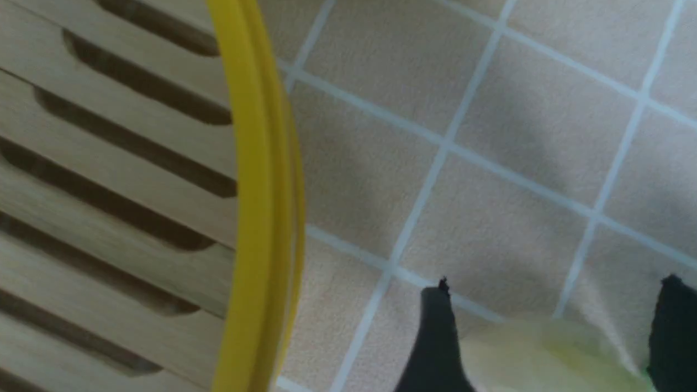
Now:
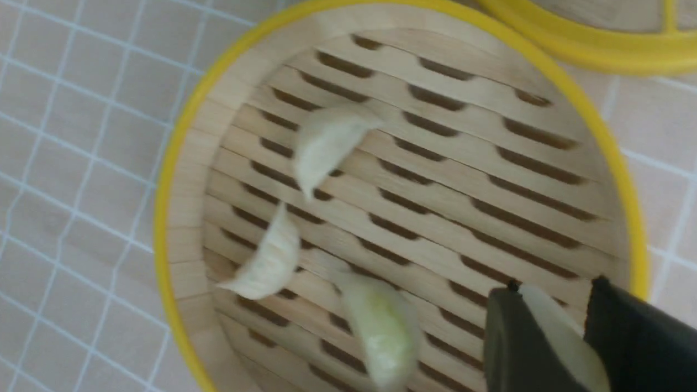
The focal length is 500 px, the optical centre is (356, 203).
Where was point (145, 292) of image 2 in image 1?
out of view
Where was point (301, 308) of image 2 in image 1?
out of view
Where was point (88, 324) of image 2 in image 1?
out of view
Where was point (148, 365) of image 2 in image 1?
out of view
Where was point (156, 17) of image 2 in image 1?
out of view
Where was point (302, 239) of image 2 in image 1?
out of view
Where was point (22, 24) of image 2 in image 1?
out of view
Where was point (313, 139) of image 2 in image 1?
out of view
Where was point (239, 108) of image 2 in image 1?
out of view
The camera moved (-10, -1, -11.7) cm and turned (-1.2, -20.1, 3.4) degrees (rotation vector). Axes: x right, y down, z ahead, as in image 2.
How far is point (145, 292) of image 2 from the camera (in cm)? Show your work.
In image 1: out of view, so can't triangulate
Estimated depth ~ 32.1 cm
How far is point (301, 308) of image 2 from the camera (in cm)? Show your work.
In image 1: out of view, so can't triangulate
Estimated depth ~ 26.2 cm
